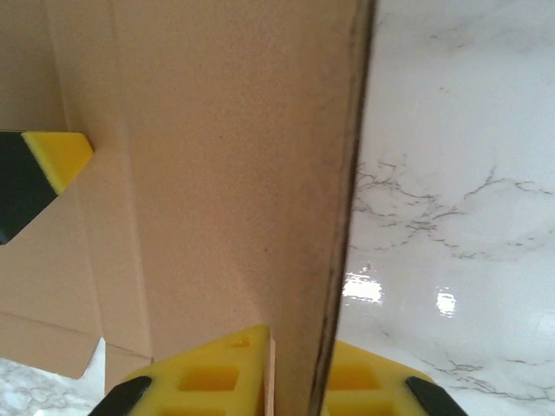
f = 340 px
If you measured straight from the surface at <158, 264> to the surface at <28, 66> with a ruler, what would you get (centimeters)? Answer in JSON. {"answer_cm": 14.5}
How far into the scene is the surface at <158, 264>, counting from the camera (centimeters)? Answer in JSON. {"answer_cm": 22.5}
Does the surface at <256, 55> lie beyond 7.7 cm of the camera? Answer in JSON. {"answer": true}
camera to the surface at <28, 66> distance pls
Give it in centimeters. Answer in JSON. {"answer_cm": 20.6}
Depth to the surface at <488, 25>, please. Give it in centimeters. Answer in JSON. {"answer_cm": 14.3}
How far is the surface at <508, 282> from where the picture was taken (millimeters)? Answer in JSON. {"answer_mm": 176}
